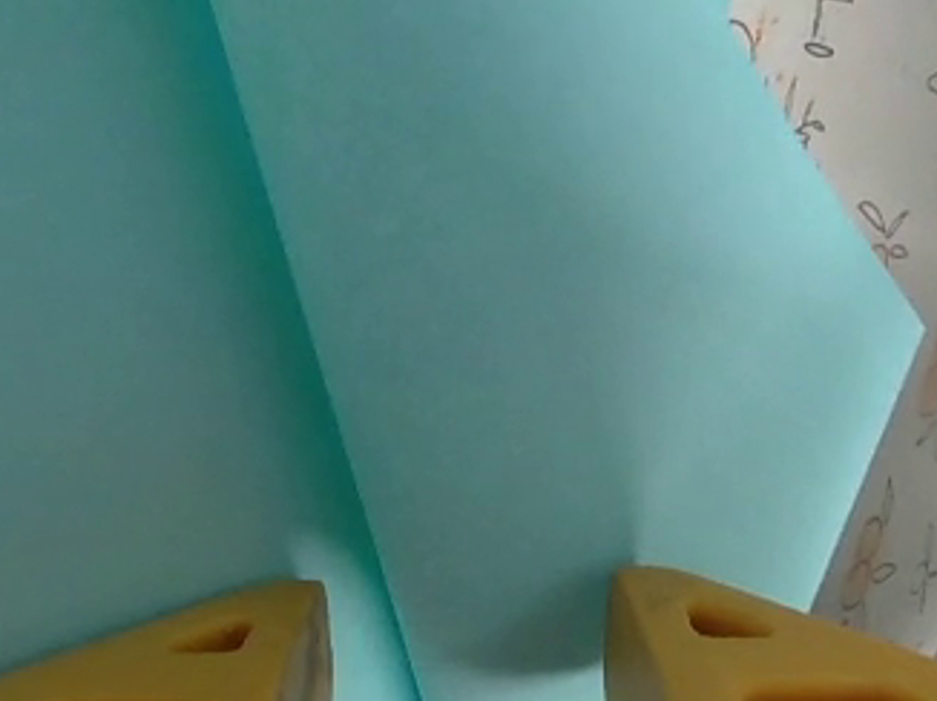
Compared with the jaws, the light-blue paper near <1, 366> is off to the left.
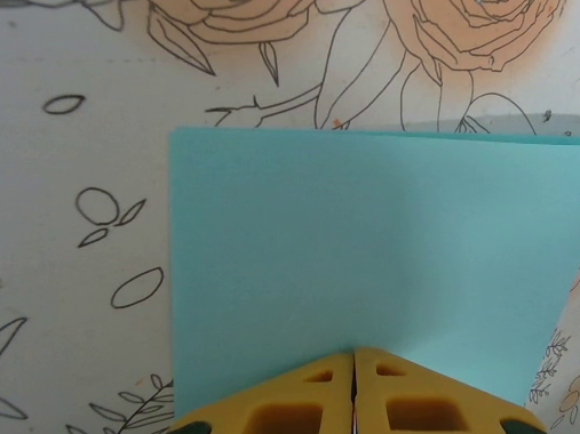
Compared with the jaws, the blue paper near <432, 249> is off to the right.
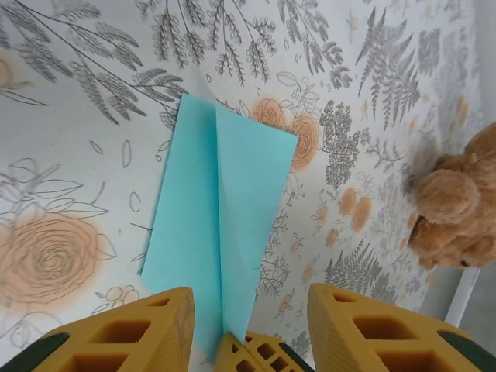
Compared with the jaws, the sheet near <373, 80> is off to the right.
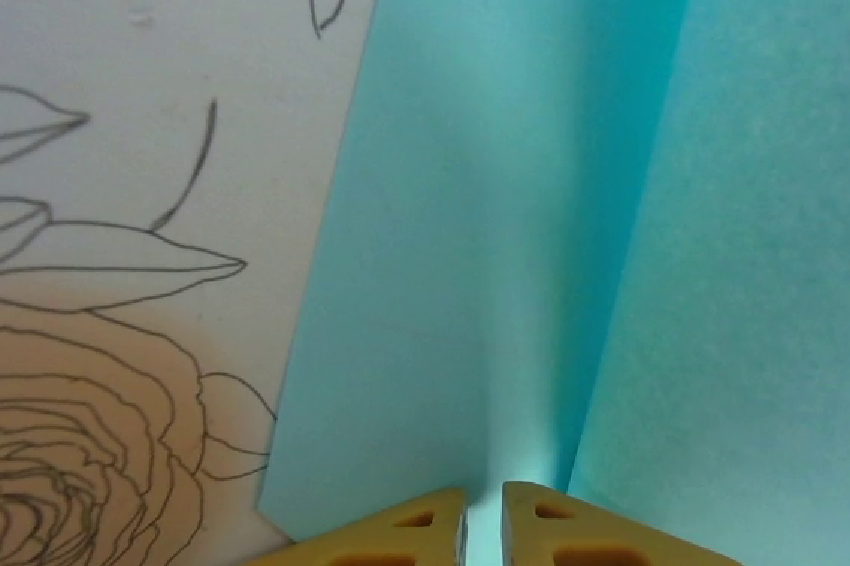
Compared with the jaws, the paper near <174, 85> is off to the left.
